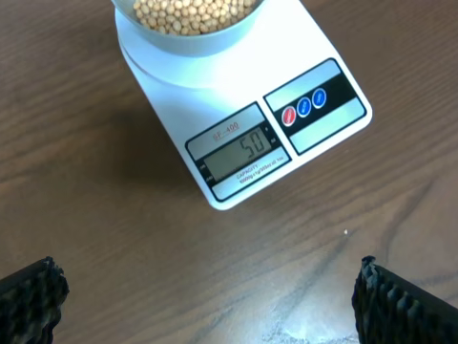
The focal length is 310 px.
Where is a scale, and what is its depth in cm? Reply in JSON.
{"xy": [259, 104], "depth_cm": 24.6}
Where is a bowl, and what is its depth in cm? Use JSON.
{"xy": [205, 44], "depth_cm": 20.7}
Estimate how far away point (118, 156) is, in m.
0.267
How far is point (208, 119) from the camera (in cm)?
24.5
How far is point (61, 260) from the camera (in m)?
0.254
